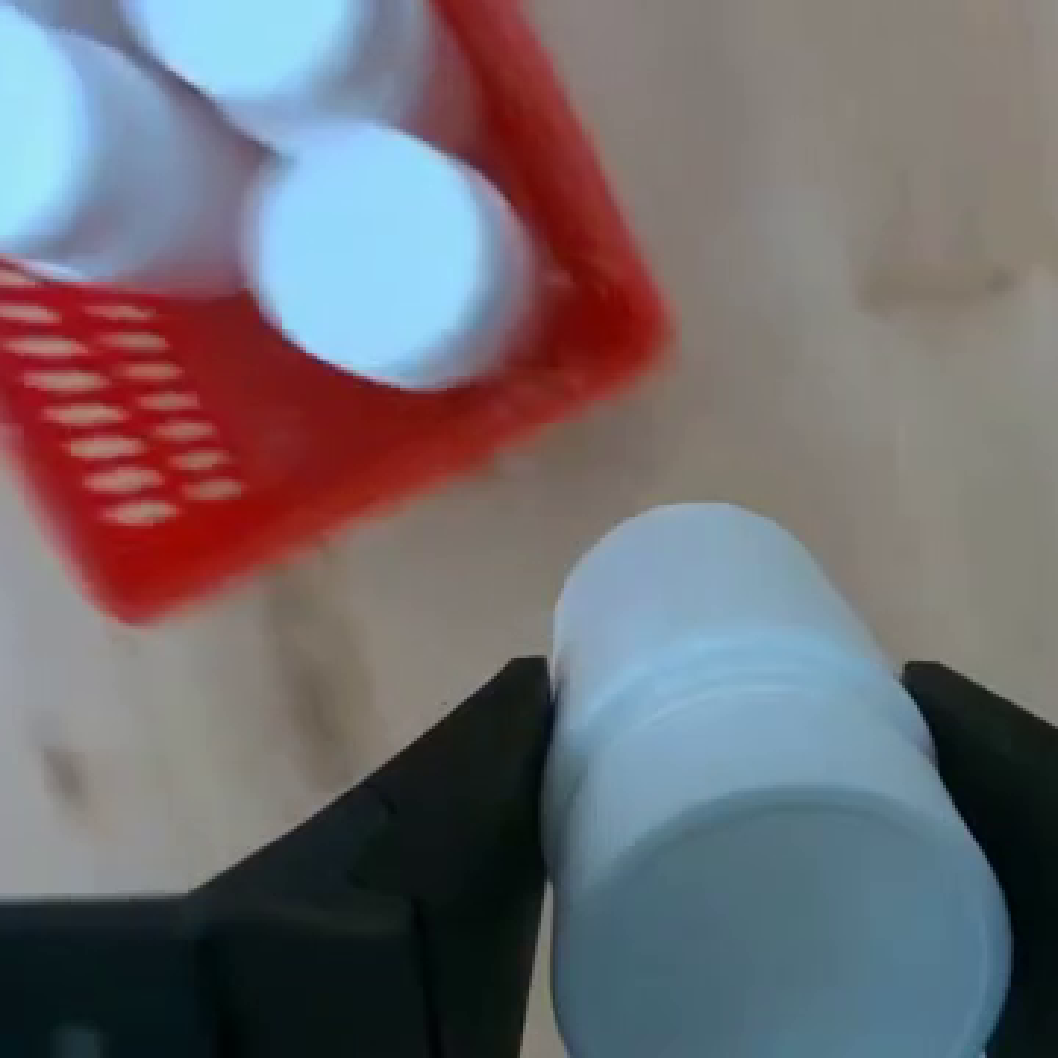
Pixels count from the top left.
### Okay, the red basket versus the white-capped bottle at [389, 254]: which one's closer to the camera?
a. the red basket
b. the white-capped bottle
b

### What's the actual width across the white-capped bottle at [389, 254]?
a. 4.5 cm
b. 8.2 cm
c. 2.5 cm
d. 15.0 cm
a

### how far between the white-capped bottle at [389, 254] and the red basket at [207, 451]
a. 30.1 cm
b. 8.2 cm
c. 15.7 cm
b

